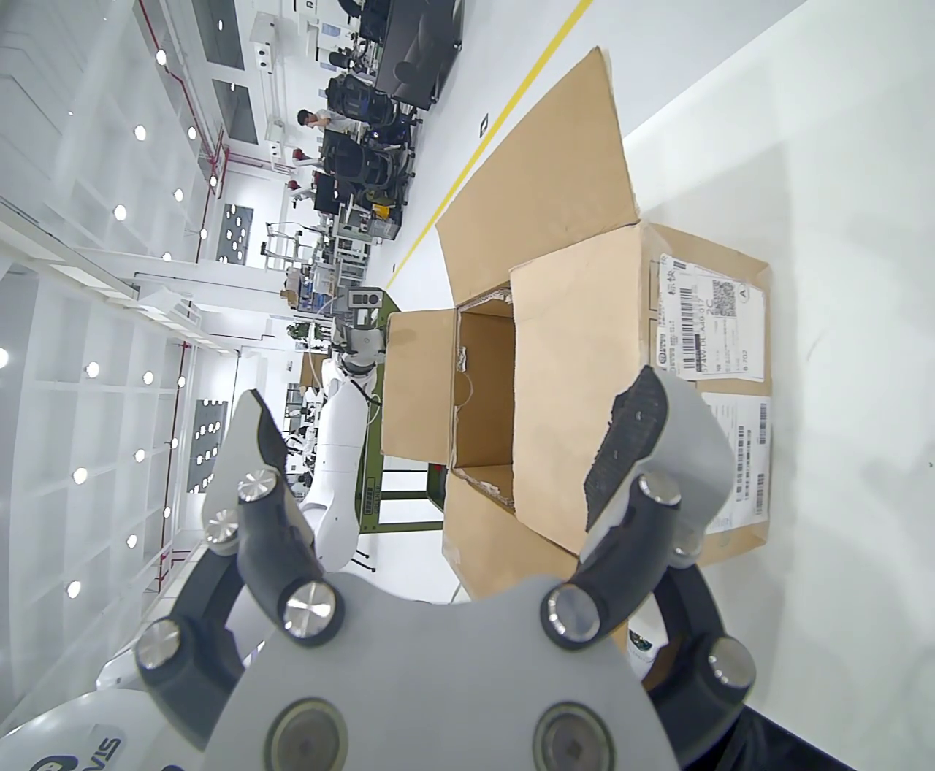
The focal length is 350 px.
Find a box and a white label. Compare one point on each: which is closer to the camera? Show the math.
Box: pixel (501, 389), depth ≈ 52.0 cm
White label: pixel (712, 317), depth ≈ 23.5 cm
Depths: 23.5 < 52.0
Closer to the camera: white label
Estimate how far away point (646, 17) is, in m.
1.107
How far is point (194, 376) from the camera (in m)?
6.467
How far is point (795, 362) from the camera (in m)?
0.255
